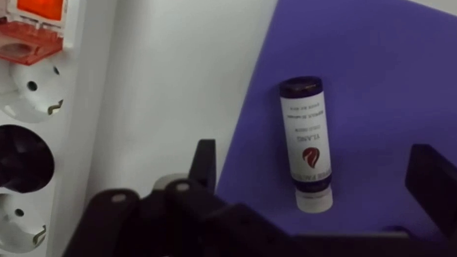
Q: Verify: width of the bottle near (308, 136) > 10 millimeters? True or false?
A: true
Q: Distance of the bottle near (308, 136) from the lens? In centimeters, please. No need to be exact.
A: 20 centimeters
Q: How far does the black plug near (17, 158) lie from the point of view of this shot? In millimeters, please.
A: 182 millimeters
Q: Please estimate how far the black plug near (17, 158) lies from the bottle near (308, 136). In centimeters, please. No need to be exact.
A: 15 centimeters
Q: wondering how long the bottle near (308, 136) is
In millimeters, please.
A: 81 millimeters
